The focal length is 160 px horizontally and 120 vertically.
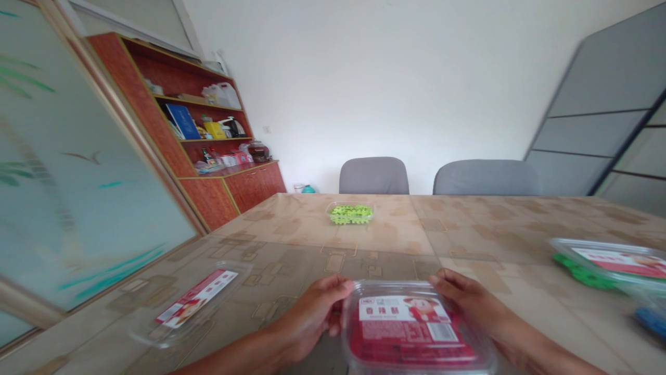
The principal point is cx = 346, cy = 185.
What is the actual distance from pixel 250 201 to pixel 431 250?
1.56 metres

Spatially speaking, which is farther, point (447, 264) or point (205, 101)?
point (205, 101)

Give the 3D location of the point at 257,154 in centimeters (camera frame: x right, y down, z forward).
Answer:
(-95.1, -44.5, 175.9)

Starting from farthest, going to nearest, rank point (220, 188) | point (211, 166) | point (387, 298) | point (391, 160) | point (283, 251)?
point (211, 166)
point (220, 188)
point (391, 160)
point (283, 251)
point (387, 298)

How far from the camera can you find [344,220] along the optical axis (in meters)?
0.51

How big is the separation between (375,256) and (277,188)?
5.665ft

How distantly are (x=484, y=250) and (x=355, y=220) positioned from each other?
0.32m

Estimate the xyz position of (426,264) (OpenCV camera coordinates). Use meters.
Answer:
(0.172, 0.225, 0.349)

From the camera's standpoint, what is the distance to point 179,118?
114.3 cm

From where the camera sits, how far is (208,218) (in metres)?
1.45

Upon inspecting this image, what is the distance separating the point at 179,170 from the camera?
1.24 meters

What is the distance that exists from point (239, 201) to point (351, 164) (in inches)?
42.07

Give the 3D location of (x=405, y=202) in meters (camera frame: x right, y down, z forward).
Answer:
(0.234, 0.091, 0.647)

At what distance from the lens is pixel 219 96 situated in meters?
1.45

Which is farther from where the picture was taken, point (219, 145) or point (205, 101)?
point (219, 145)

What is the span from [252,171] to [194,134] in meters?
0.53

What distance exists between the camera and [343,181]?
1.01m

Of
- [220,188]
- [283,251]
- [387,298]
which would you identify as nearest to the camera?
[387,298]

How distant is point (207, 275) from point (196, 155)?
1.55m

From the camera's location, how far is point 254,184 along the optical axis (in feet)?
5.11

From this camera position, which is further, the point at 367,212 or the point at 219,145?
the point at 219,145

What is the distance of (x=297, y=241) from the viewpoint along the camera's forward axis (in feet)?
1.48

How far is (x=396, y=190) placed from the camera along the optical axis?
996 millimetres
